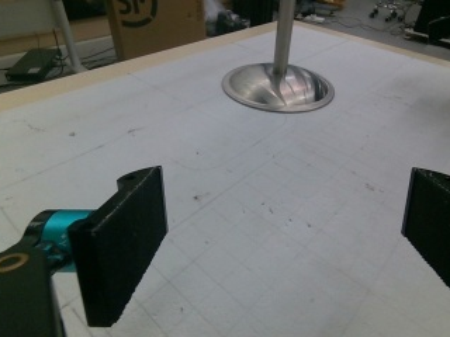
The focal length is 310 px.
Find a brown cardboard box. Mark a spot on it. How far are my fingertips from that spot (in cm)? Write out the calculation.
Where the fingertips would meet: pixel (280, 188), depth ≈ 11.4 cm
Brown cardboard box: pixel (153, 24), depth ≈ 174.2 cm
Ahead = object depth - fingertip depth = 174.2 - 11.4 = 162.8 cm
Right of the fingertips ≈ -58.7 cm
Down from the fingertips ≈ -83.6 cm
Total distance = √(ahead² + right² + down²) = √(162.8² + (-58.7)² + (-83.6)²) = 192.2 cm
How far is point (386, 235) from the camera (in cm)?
22.2
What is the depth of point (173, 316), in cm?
16.8
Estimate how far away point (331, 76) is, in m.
0.447
